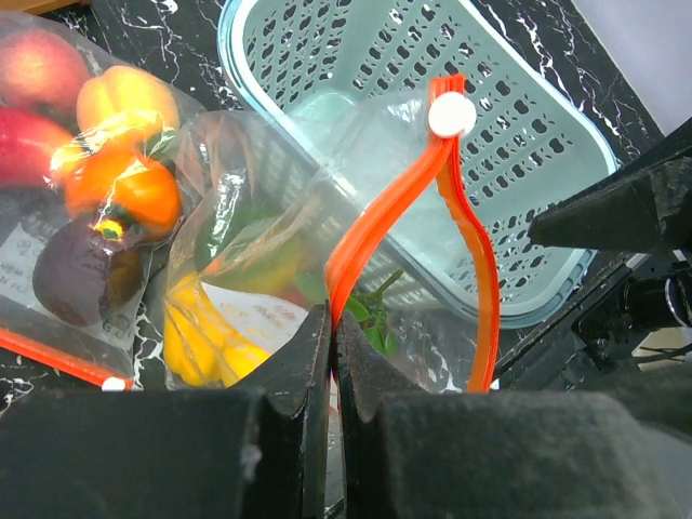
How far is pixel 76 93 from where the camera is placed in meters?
0.342

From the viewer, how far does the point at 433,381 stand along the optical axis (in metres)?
0.429

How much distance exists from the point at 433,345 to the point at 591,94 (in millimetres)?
434

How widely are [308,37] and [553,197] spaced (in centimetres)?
25.8

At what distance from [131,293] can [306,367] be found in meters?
0.285

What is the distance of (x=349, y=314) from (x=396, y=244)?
0.145m

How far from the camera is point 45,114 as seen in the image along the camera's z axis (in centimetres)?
34.2

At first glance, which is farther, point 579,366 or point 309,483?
point 579,366

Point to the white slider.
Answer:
(451, 114)

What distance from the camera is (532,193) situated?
399 millimetres

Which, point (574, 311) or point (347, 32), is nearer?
point (347, 32)

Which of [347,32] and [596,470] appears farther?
[347,32]

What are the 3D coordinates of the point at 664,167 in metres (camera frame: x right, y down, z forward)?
(0.141, -0.041, 0.181)

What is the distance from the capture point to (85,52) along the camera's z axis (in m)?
0.352

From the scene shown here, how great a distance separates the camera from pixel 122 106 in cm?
33.0

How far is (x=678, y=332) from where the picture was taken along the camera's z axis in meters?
0.512

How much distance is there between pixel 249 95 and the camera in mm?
261

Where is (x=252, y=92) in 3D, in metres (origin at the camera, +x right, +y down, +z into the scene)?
(-0.053, -0.104, 0.259)
